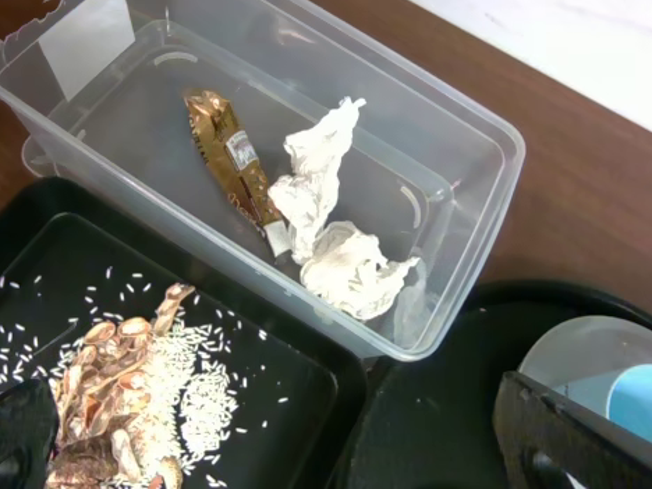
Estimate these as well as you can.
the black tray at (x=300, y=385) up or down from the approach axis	down
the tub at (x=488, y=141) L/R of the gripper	right
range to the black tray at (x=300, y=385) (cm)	32.5
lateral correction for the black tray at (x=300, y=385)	right
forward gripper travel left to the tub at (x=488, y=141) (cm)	25.0
